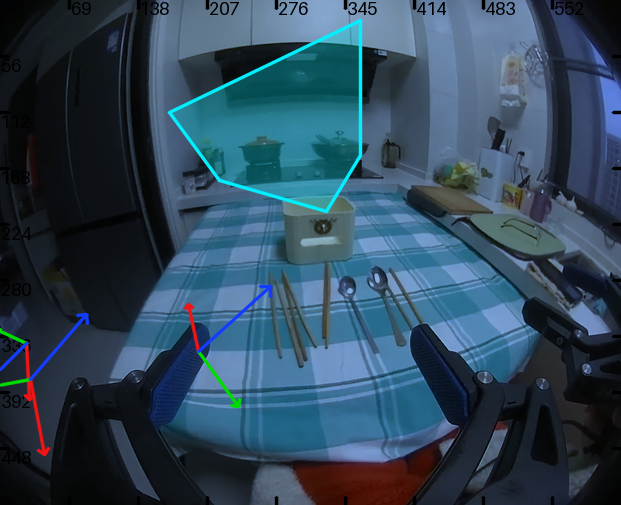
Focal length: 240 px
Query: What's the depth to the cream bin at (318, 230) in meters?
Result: I'd say 0.525 m.
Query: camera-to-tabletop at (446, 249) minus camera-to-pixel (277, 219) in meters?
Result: I'd say -0.219 m.
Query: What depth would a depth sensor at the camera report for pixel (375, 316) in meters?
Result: Looks like 0.411 m.
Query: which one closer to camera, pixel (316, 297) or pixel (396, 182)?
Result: That would be pixel (316, 297).
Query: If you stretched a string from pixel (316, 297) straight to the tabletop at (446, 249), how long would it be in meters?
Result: That's roughly 0.418 m.
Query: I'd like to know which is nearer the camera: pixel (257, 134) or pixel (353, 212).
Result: Pixel (353, 212) is in front.
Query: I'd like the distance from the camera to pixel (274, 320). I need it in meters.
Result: 0.408 m.
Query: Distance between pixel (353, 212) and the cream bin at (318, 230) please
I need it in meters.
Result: Roughly 0.087 m in a straight line.
